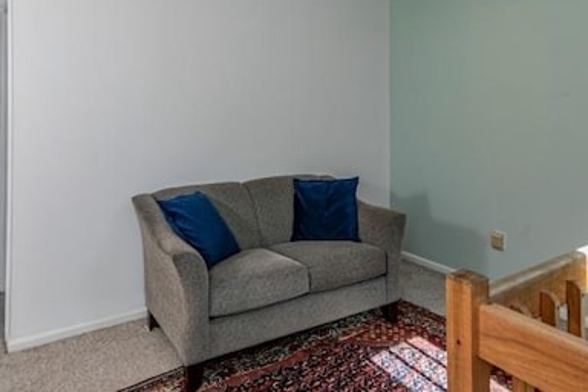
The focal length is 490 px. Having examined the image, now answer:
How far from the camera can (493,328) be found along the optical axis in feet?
2.98

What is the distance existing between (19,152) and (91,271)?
2.61 feet

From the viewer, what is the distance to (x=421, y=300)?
336 cm

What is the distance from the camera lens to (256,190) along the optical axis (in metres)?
3.27

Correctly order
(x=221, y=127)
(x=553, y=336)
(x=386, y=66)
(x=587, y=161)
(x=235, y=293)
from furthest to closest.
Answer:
(x=386, y=66) → (x=221, y=127) → (x=587, y=161) → (x=235, y=293) → (x=553, y=336)

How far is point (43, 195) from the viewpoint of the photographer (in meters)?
2.88

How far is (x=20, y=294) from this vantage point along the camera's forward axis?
9.33 ft

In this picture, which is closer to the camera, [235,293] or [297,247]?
[235,293]

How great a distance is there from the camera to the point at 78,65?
9.48 ft

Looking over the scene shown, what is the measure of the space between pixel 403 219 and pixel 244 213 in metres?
1.00

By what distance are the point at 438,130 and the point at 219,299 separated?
2286mm

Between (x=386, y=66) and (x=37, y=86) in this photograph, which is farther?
(x=386, y=66)

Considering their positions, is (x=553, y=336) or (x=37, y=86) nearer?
(x=553, y=336)

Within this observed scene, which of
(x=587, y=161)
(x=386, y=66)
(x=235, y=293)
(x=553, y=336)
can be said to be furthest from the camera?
(x=386, y=66)

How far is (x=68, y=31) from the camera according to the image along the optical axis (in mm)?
2842

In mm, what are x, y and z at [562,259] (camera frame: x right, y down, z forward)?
(694, 164, 1233)

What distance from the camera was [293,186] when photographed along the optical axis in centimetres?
337

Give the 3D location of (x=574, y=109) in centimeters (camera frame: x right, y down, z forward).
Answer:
(171, -53, 288)

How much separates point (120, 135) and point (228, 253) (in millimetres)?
1012

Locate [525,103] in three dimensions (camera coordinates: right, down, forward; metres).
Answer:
(1.53, -0.61, 3.14)

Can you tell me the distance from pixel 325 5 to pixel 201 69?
118cm

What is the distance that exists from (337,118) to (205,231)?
1728 mm

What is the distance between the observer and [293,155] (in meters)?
3.76
